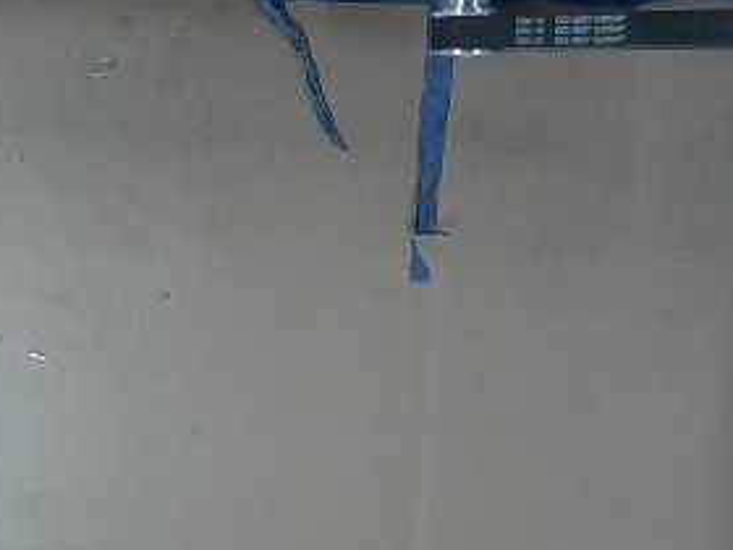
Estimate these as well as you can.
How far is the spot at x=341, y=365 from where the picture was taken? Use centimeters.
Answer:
Roughly 45.3 cm from the viewpoint.
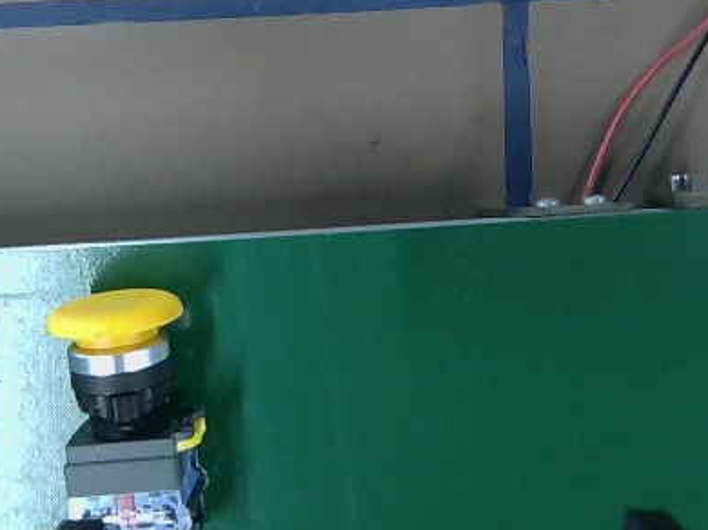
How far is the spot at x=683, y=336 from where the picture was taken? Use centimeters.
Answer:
Roughly 26.6 cm from the viewpoint.
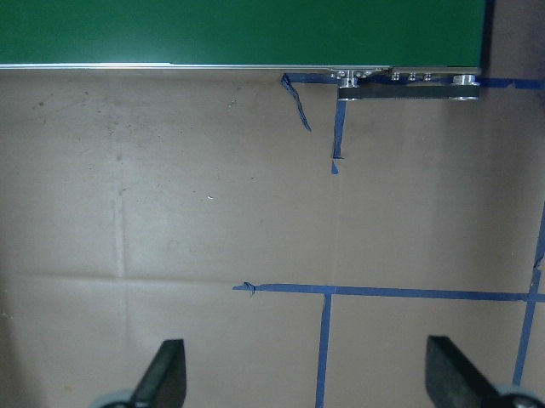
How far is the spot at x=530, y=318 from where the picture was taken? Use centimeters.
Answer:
Roughly 46.9 cm from the viewpoint.
